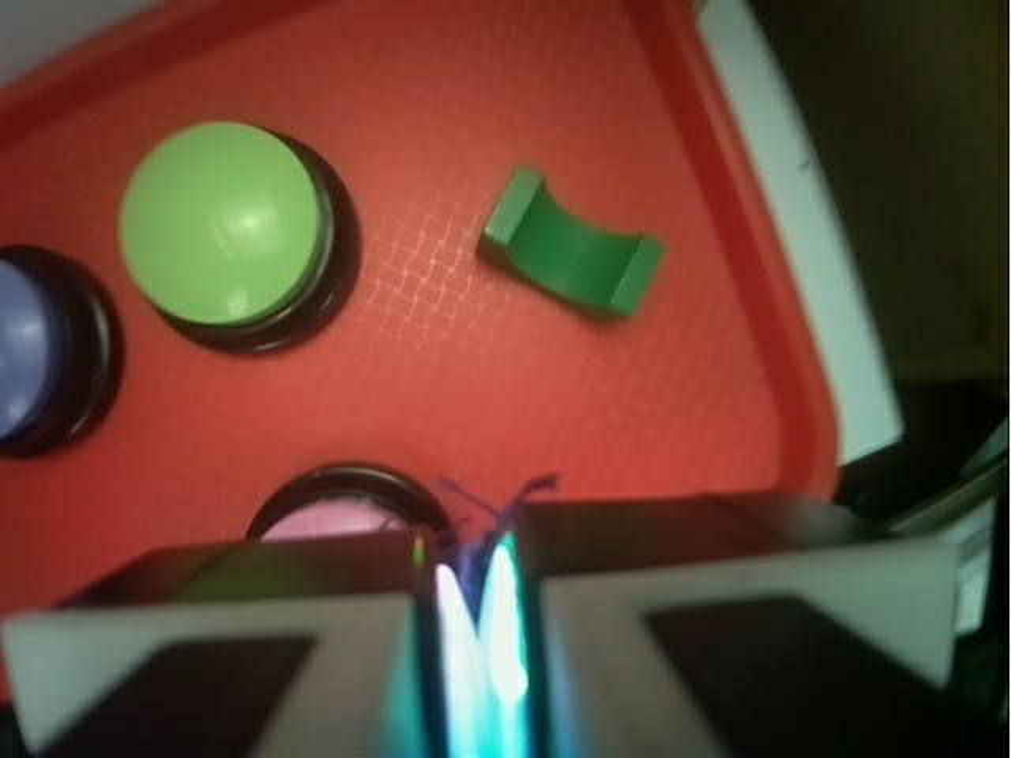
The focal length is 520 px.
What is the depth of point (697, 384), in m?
0.21
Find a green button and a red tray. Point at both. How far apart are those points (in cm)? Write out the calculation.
Green button: pixel (218, 213), depth ≈ 16.9 cm
Red tray: pixel (451, 371), depth ≈ 20.8 cm
Offset across the image ≈ 9.1 cm
Depth offset = 20.8 − 16.9 = 3.9 cm
Straight-line distance = √(offset across the image² + depth offset²) = √(9.1² + 3.9²) = 9.9 cm
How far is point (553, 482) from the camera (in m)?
0.21
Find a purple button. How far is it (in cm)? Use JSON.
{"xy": [29, 327], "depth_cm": 17.1}
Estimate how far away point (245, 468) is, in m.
0.20
